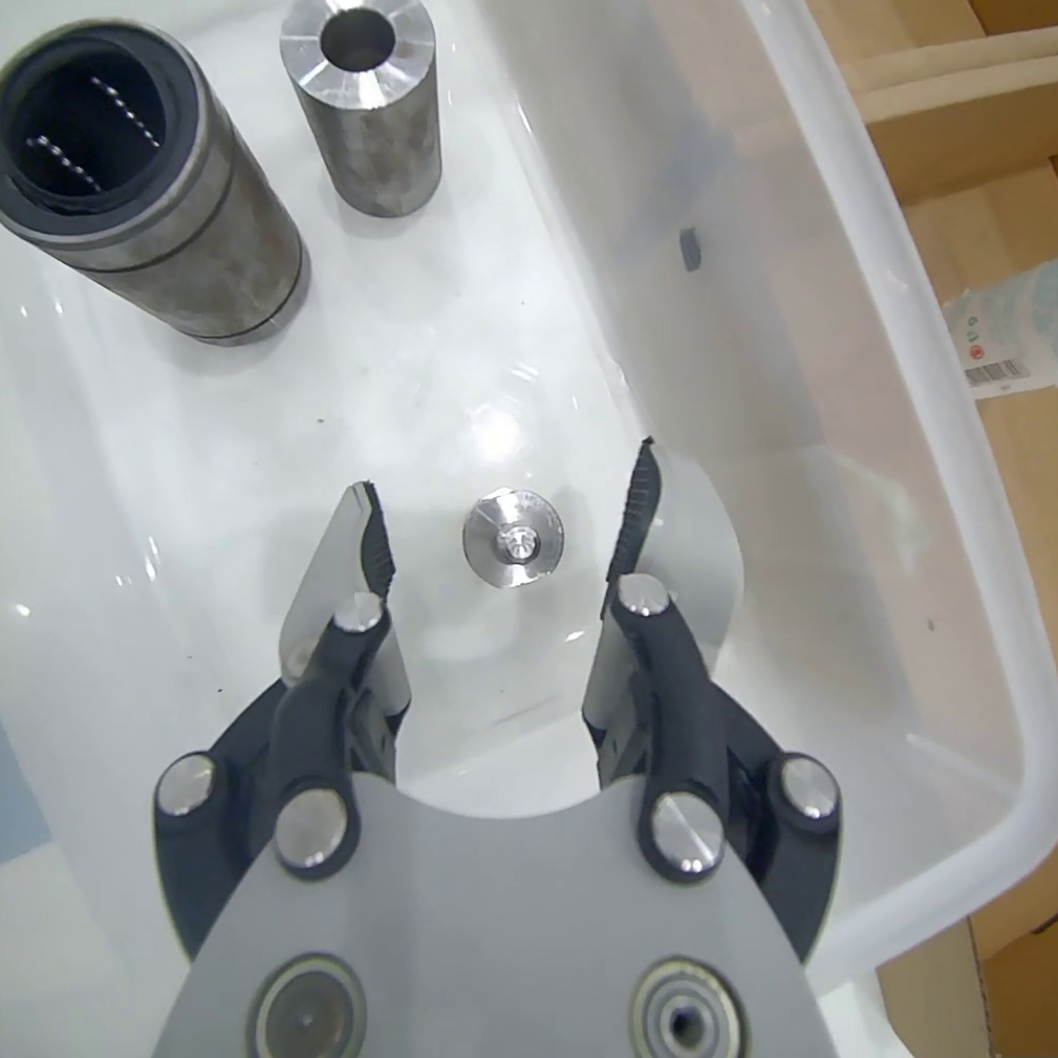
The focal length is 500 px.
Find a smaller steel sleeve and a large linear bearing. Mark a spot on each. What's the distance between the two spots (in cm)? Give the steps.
Smaller steel sleeve: pixel (376, 108), depth: about 12.0 cm
Large linear bearing: pixel (142, 175), depth: about 9.6 cm
Difference across the image: about 5.1 cm
Depth difference = 12.0 - 9.6 = 2.4 cm
Straight-line distance = sqrt(difference across the image^2 + depth difference^2) = sqrt(5.1^2 + 2.4^2) = 5.6 cm
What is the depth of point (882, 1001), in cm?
17.9
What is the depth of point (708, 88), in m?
0.10
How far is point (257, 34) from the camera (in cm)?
16.5
